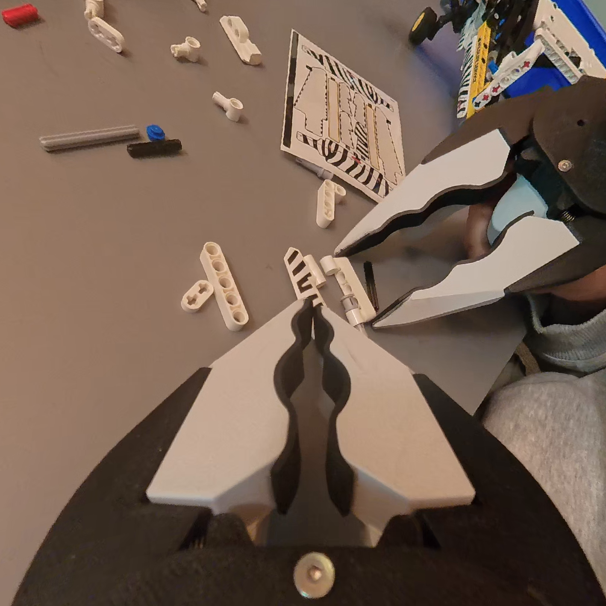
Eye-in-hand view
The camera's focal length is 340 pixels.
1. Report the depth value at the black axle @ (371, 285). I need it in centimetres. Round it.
20 centimetres
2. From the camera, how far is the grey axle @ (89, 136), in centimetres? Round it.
16 centimetres
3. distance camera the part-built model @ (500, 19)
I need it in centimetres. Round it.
32 centimetres
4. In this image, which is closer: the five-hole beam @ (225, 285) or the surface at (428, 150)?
The five-hole beam @ (225, 285)
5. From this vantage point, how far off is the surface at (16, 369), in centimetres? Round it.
11 centimetres
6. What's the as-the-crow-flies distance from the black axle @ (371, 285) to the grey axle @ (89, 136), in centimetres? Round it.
15 centimetres
